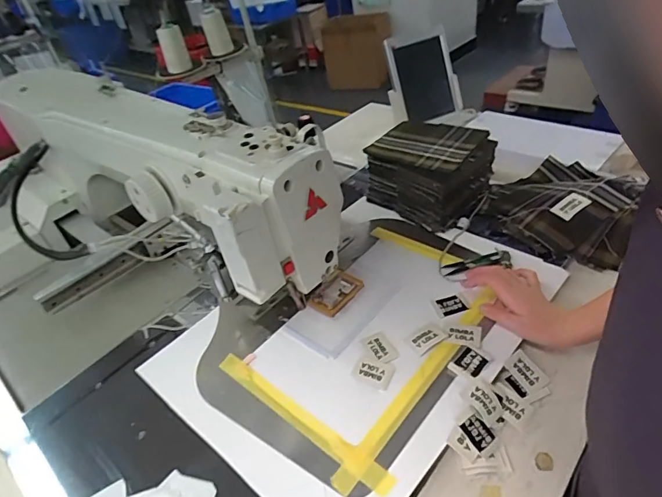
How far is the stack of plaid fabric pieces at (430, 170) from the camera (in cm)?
81.9
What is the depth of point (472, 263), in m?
0.688
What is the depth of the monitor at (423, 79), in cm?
107.1
